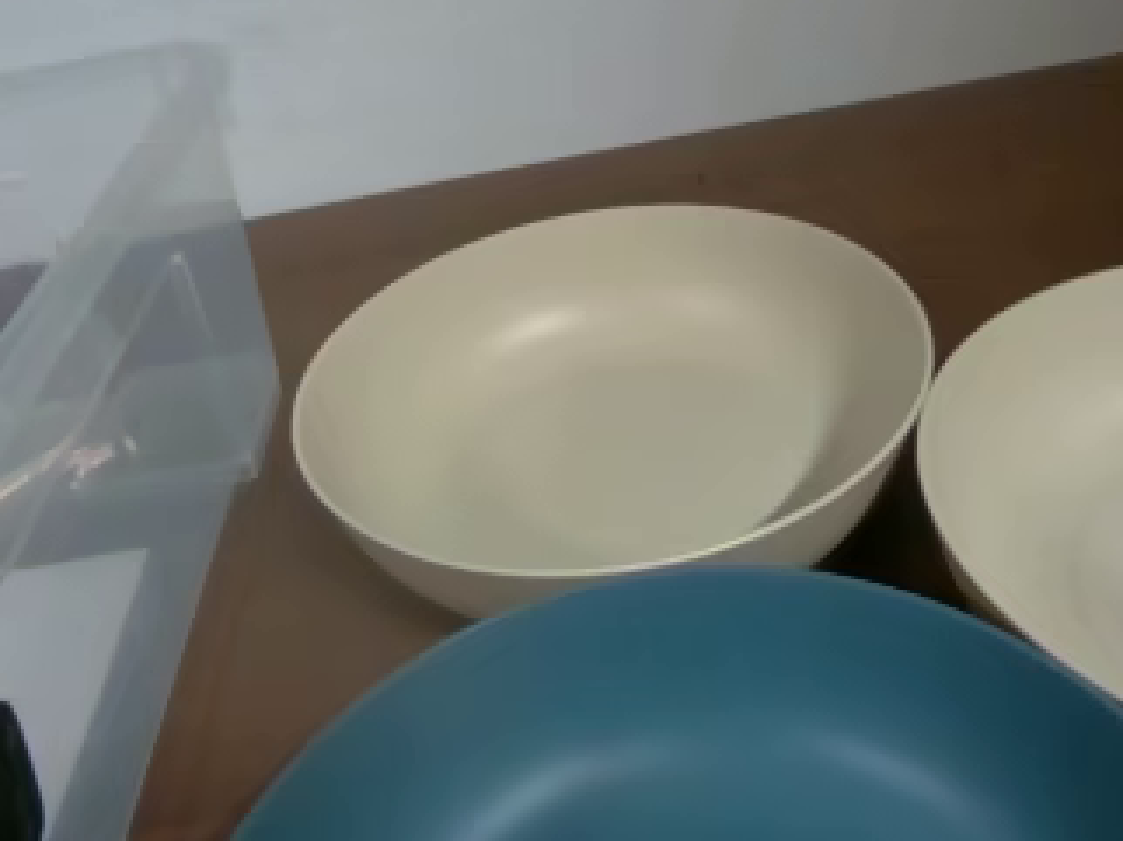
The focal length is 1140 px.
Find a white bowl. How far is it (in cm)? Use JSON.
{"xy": [612, 403], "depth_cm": 42.4}
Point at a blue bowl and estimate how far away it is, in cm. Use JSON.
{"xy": [720, 772], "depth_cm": 27.3}
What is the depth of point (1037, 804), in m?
0.24
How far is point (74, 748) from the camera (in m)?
0.28
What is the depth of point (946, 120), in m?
0.59
